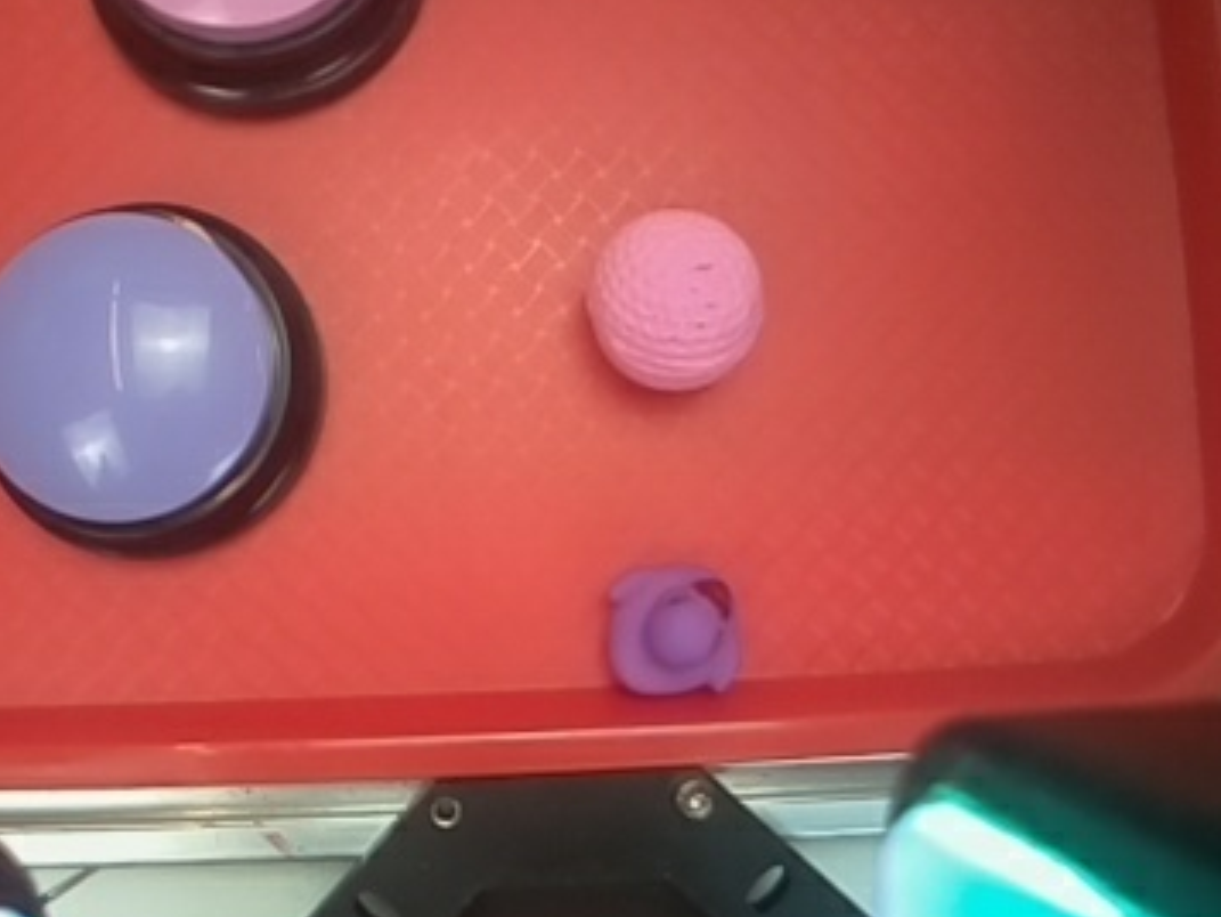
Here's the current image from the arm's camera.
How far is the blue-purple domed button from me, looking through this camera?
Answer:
~25.9cm
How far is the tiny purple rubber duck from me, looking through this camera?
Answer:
~27.3cm
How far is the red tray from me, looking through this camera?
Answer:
~28.3cm
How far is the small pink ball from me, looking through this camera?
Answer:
~26.7cm
